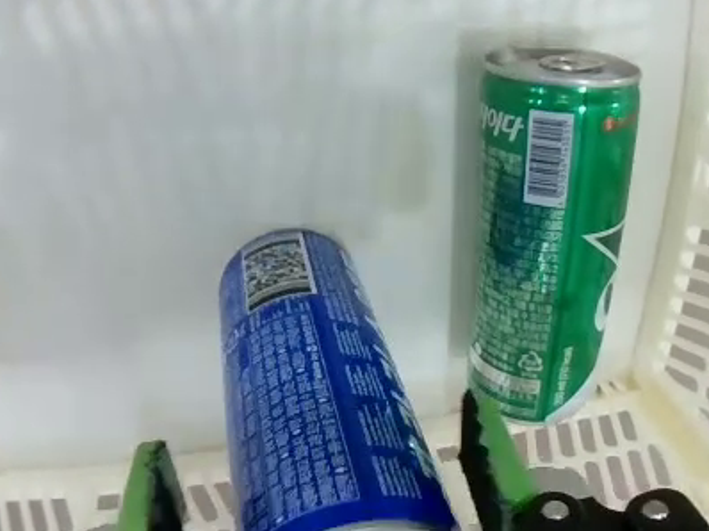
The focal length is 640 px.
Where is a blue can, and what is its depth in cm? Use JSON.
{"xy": [328, 435], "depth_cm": 14.3}
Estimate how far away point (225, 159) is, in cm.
21.0
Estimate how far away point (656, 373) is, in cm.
28.3
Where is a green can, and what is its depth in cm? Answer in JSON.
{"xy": [551, 230], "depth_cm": 19.1}
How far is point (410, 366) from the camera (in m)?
0.268
